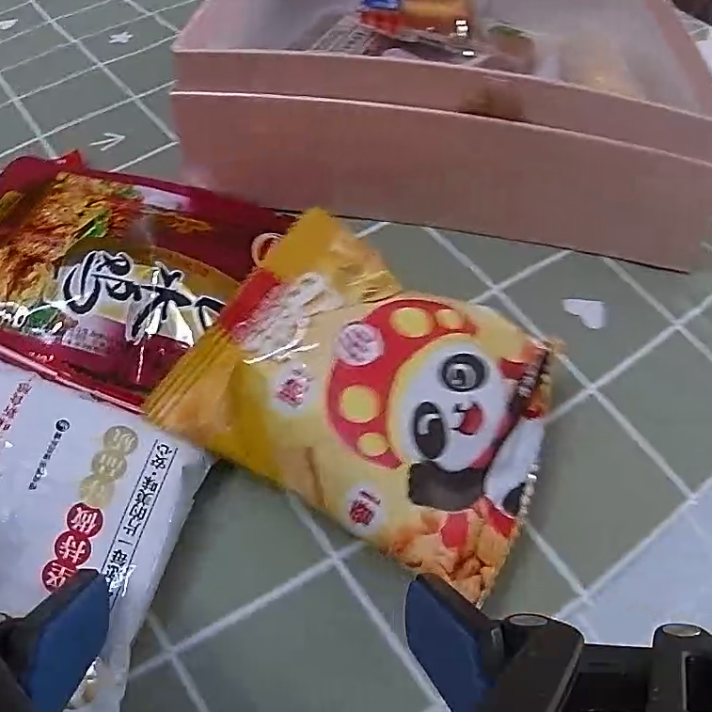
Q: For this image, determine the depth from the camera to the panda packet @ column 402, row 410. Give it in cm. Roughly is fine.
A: 17
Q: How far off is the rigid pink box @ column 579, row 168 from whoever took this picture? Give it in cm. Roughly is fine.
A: 20
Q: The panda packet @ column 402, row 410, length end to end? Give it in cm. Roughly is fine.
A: 10
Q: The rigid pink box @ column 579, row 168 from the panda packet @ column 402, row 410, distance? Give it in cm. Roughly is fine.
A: 11
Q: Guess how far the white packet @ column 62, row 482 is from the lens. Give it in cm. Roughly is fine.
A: 18
